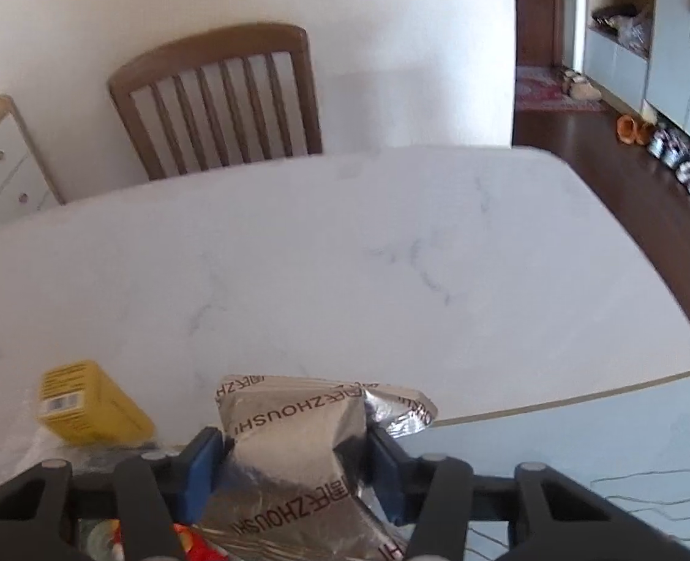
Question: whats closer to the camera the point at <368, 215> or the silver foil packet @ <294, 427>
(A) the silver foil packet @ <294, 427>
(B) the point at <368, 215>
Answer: A

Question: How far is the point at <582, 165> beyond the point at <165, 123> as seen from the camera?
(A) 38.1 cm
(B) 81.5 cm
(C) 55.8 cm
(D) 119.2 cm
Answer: B

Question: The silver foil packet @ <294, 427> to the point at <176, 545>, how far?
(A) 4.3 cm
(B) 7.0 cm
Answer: B

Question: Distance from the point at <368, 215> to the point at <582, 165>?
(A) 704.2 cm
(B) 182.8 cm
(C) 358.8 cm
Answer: B

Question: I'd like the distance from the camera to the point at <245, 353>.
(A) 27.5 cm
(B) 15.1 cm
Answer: A

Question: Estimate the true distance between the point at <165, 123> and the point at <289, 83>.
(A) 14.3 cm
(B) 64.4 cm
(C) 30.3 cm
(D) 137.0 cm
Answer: C

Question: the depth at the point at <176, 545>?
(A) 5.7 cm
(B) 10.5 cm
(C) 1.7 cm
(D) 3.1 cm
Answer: A

